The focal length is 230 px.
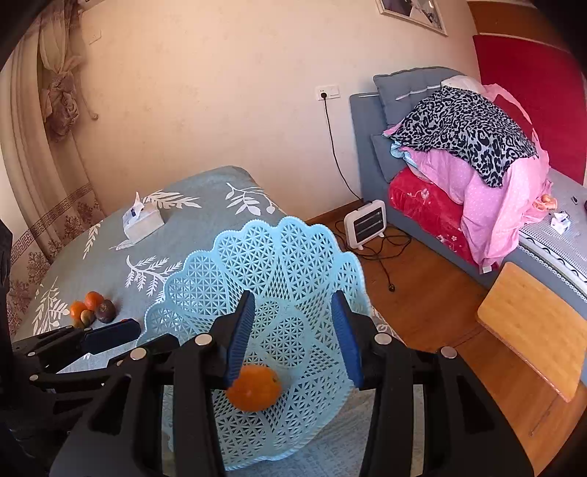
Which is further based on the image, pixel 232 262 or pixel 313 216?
pixel 313 216

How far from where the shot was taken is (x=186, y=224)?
16.95 inches

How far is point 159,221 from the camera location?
1.457 ft

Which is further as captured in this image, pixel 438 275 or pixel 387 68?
pixel 387 68

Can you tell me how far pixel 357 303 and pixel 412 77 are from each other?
170.8 centimetres

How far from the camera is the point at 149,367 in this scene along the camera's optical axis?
60mm

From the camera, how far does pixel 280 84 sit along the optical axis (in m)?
1.089

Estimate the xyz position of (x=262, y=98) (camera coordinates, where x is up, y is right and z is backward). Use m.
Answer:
(0.813, -0.159, -1.096)

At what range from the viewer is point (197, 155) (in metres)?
1.114

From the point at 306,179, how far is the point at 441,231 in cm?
89.6

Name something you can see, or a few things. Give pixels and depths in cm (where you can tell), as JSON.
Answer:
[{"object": "small heater", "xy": [365, 222], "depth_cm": 130.0}, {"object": "wooden board", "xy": [535, 326]}, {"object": "orange", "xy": [254, 388], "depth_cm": 12.8}]

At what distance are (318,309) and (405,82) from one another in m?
1.602

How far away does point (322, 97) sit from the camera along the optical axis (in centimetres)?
121.1

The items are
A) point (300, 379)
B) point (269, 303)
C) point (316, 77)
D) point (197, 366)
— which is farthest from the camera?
point (316, 77)

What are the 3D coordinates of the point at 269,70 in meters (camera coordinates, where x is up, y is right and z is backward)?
(0.976, -0.123, -1.026)

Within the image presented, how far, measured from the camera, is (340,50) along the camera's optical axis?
1.079m

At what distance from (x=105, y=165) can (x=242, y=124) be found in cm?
83.5

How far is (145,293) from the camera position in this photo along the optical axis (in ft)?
0.944
